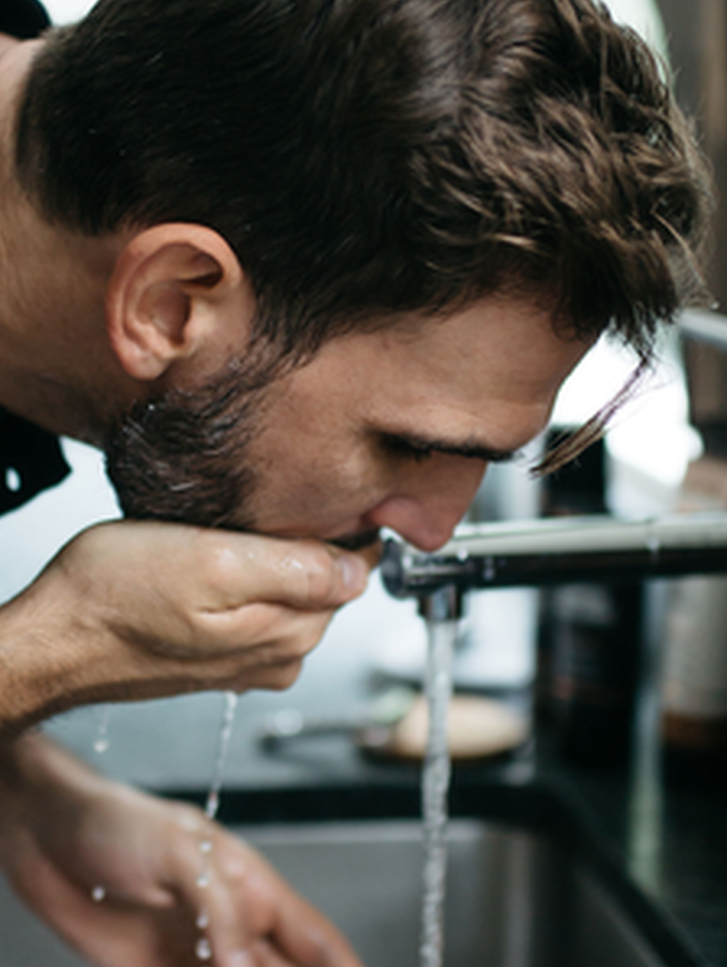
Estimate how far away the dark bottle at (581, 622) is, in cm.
112.9
